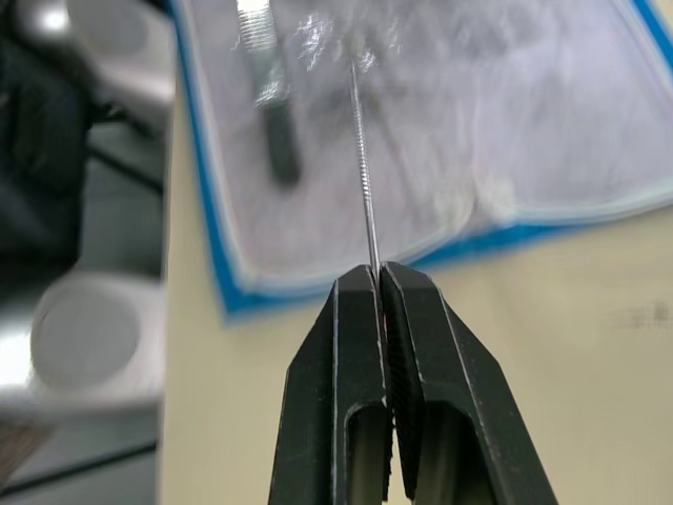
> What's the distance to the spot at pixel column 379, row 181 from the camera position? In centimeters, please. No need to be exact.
About 14 cm
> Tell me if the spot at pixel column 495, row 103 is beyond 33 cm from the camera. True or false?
False
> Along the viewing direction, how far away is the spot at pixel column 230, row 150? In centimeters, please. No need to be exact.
About 14 cm
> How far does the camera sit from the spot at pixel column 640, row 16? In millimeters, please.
About 161 mm
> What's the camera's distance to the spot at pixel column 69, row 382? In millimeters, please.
About 235 mm
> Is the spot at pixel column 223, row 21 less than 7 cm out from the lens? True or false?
False
